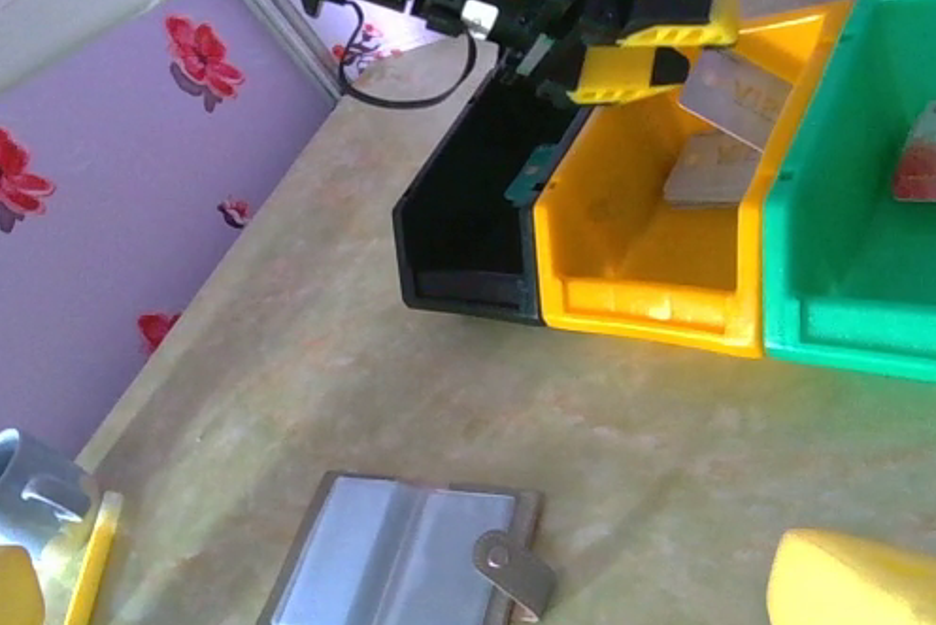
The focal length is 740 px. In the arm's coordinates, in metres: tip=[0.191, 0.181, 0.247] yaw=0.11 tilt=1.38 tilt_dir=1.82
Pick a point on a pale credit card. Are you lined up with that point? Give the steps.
Pale credit card: at (735, 95)
Spot straight below the gripper: below the image
Error right in the image ≈ 0.105 m
Error up in the image ≈ 0.313 m
Image right, in the arm's axes = (cos(yaw), sin(yaw)) = (cos(0.11), sin(0.11)) = (0.994, 0.110)
Image up, in the arm's axes = (-sin(yaw), cos(yaw)) = (-0.110, 0.994)
Move = error right · image right + error up · image up = 0.105 · (0.994, 0.110) + 0.313 · (-0.110, 0.994) = (0.070, 0.323) m
New position = tip + move = (0.191, 0.181) + (0.070, 0.323) = (0.261, 0.504) m
Length of the move = √(0.070² + 0.323²) = 0.330 m
Lined up (within 0.02 m)? 0.330 ≥ 0.02, so no
